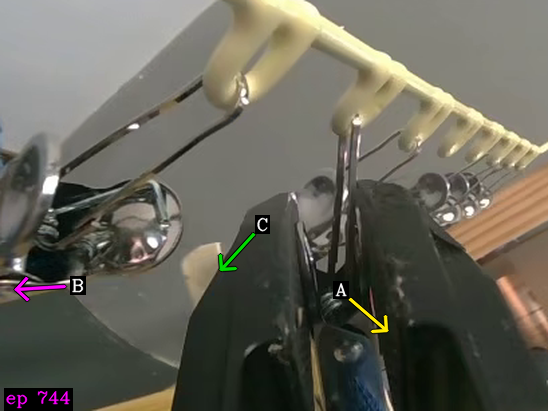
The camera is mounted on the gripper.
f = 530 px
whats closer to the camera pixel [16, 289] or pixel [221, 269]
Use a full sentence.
Checking pixel [16, 289] against pixel [221, 269], the one with less depth is pixel [221, 269].

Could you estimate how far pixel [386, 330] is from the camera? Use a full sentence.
Pixel [386, 330] has a depth from the camera of 6.9 centimetres.

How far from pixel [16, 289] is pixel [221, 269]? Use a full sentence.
Between pixel [221, 269] and pixel [16, 289], the distance is 4.9 centimetres.

